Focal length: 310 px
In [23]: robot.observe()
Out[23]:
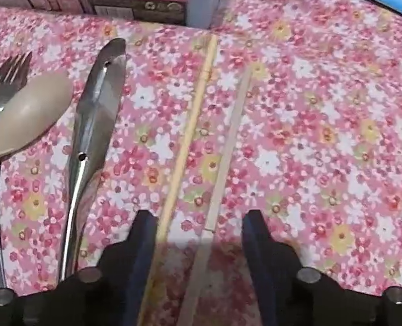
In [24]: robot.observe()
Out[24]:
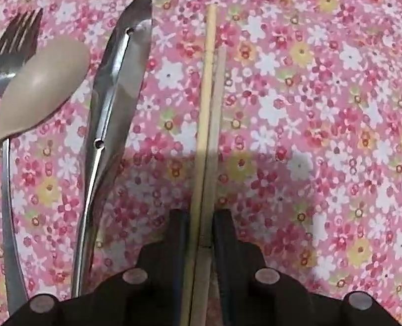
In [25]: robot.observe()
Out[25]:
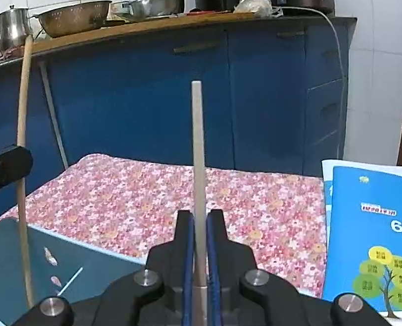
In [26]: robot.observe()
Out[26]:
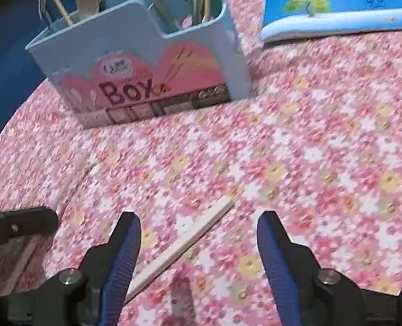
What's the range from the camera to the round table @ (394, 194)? 0.137 meters.
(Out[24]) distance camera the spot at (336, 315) 0.066 meters.
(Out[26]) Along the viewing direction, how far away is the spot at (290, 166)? 0.179 meters.
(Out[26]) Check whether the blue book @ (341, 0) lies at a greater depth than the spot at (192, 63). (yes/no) Yes.
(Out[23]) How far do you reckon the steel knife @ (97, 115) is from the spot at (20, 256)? 0.081 meters.
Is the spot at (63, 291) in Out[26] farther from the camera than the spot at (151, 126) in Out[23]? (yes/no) No.
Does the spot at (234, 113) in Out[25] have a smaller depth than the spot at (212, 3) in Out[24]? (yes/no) No.
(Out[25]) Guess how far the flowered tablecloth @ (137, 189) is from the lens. 0.407 meters.
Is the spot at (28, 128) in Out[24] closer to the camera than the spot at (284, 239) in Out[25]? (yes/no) Yes.
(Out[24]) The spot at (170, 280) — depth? 0.078 meters.
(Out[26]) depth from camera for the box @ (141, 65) 0.232 meters.
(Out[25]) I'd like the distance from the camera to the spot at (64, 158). 0.583 meters.
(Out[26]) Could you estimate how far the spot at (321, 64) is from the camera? 0.250 meters.
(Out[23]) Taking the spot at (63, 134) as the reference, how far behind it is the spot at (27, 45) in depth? 0.022 meters.
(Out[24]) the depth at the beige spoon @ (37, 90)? 0.124 meters.
